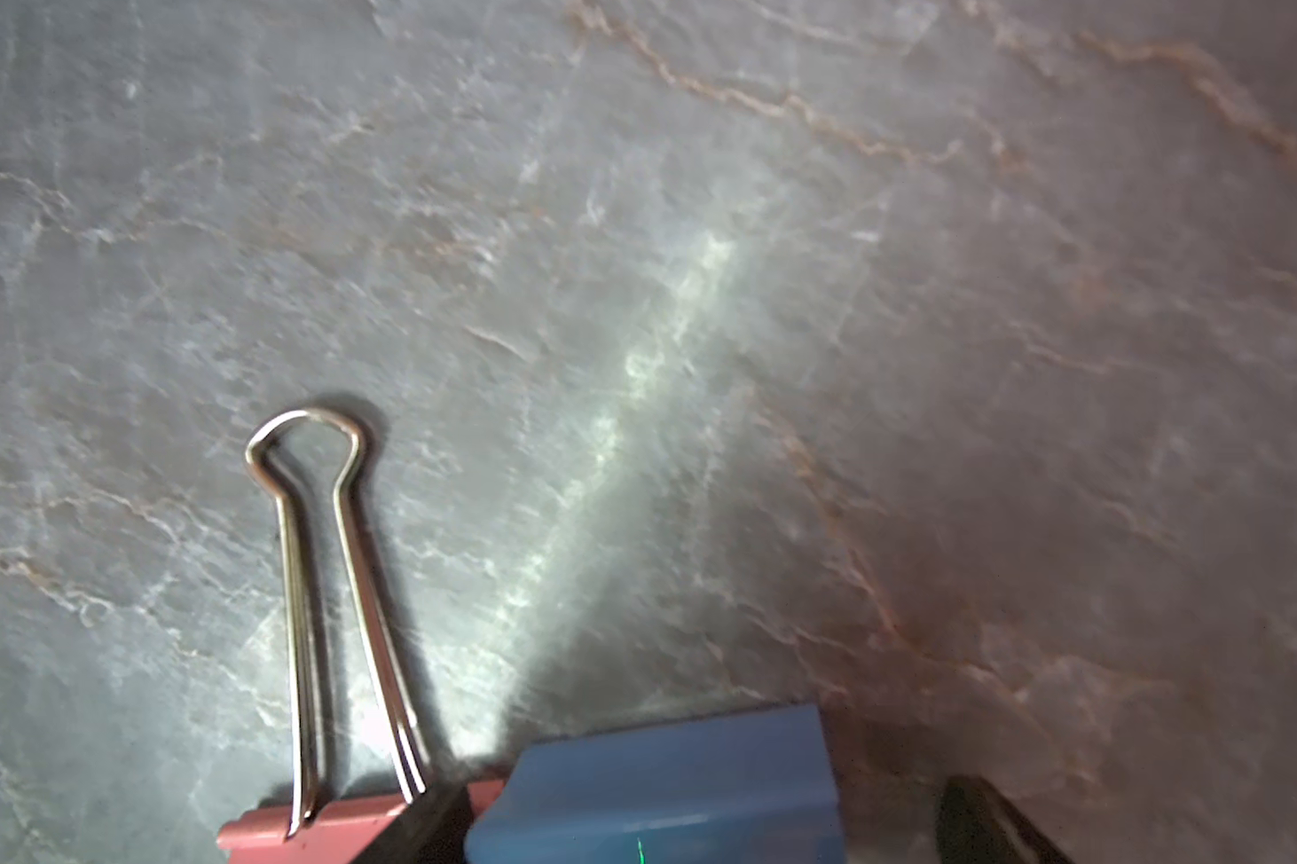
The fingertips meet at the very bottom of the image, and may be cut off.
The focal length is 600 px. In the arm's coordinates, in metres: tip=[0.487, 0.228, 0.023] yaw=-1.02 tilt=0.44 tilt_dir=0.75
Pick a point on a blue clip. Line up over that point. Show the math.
Blue clip: at (669, 839)
Spot straight below the gripper: (700, 822)
Gap right in the image ≈ -0.003 m
Gap up in the image ≈ 0.005 m (as if seen from straight overhead; perspective puts the point's pixel below the landing spot)
Image right, in the arm's axes = (cos(yaw), sin(yaw)) = (cos(-1.02), sin(-1.02)) = (0.523, -0.852)
Image up, in the arm's axes = (-sin(yaw), cos(yaw)) = (0.852, 0.523)
Move = gap right × image right + gap up × image up = -0.003 × (0.523, -0.852) + 0.005 × (0.852, 0.523) = (0.003, 0.005) m
Target = tip + move = (0.487, 0.228) + (0.003, 0.005) = (0.490, 0.233) m
Distance to move = √(0.003² + 0.005²) = 0.006 m
Lined up to begin with (within 0.02 m)? 0.006 < 0.02, so yes
